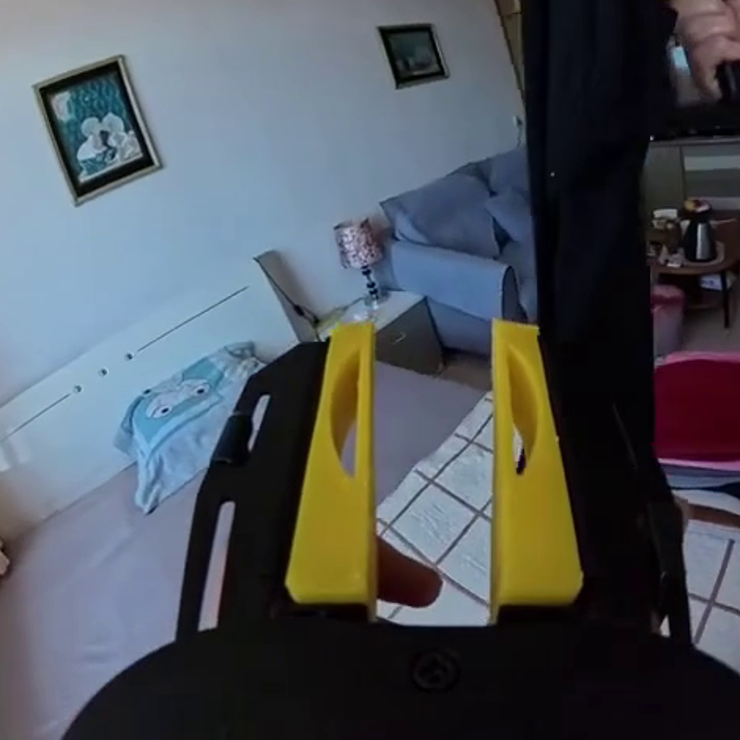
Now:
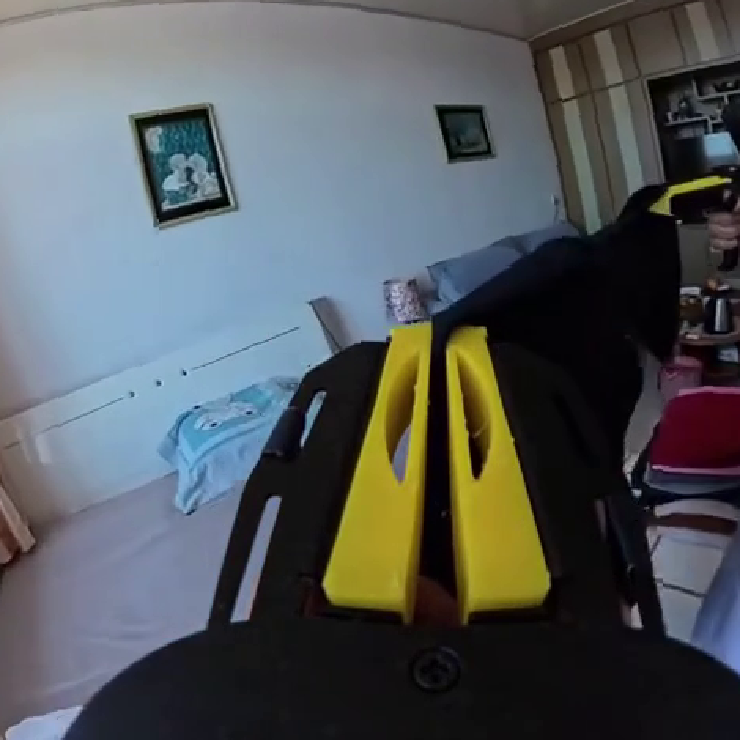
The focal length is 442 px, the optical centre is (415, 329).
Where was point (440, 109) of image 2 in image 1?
[383, 30]
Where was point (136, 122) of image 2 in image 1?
[41, 91]
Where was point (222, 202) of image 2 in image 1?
[145, 162]
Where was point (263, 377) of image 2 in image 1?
[214, 347]
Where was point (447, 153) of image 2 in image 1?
[395, 78]
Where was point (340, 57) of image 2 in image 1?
out of view
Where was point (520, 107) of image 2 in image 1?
[473, 22]
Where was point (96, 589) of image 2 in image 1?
[69, 609]
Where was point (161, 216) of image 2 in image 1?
[79, 190]
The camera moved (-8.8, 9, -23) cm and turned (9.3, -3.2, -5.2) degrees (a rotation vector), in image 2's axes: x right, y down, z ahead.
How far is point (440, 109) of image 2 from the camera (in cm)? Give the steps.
In image 1: (383, 30)
Lens distortion: too large to triangulate
Depth by eye ≈ 336.2 cm
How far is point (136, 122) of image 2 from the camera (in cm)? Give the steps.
In image 1: (41, 91)
Lens distortion: too large to triangulate
Depth by eye ≈ 202.5 cm
